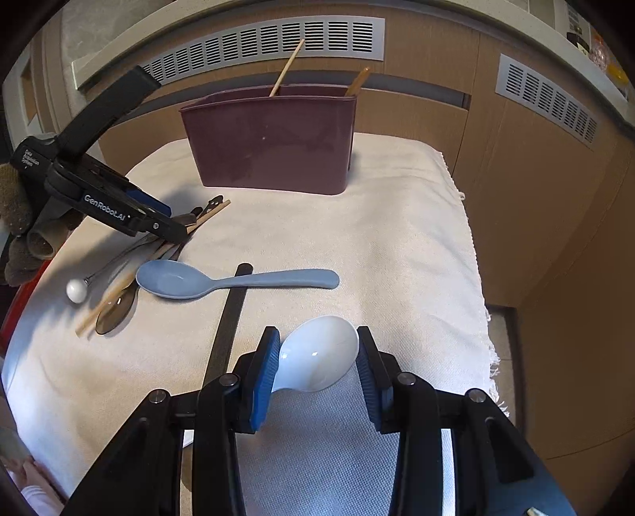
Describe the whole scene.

A cloth-covered table holds several spoons and other utensils, with a purple container at the back that has a couple of sticks or handles poking out. Black gripper jaws with blue pads are around a white spoon in the foreground, and another black gripper is at the left. Behind the table are tan panels with vent grilles.

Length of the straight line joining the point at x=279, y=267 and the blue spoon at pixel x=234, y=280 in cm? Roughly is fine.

4 cm

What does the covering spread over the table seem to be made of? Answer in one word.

Fabric

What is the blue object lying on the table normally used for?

It is a spoon, normally used for eating, stirring or scooping food.

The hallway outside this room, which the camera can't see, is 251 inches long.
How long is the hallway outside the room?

The hallway is 251 inches long.

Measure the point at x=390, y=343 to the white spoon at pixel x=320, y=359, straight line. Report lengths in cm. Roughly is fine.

5 cm

